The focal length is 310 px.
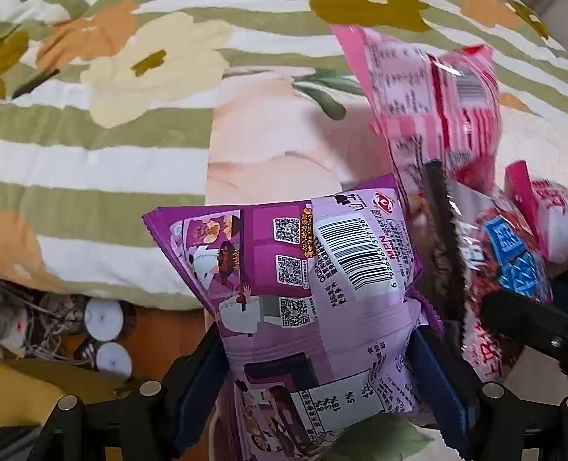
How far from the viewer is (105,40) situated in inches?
17.66

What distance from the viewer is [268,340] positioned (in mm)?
88

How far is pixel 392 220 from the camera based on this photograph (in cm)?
10.8

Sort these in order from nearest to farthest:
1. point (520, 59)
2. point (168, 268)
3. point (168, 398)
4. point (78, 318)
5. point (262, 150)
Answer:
point (168, 398) < point (262, 150) < point (168, 268) < point (520, 59) < point (78, 318)

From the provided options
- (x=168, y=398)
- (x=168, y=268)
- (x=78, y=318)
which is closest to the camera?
(x=168, y=398)

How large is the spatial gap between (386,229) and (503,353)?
77 mm

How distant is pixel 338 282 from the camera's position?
92 millimetres

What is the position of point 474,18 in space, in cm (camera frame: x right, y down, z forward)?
(46.9, -57.5, 55.1)

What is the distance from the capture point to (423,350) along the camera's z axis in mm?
83

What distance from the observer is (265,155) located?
0.183 metres

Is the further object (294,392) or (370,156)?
(370,156)

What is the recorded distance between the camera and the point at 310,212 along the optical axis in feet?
0.348

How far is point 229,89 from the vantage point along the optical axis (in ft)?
0.657

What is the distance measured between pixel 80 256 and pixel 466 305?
18.05 inches

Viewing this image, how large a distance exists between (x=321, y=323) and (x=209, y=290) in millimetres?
38

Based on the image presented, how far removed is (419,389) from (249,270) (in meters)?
0.068

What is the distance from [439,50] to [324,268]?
0.595 metres

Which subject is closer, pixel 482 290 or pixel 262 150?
pixel 482 290

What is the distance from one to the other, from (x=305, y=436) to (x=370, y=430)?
0.079 metres

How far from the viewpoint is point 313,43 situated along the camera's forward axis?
46.0cm

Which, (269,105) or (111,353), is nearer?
(269,105)

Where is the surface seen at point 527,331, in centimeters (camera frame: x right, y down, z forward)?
(9.2, 3.8, 8.6)

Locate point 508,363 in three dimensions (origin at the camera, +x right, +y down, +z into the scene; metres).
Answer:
(0.095, 0.057, 0.098)
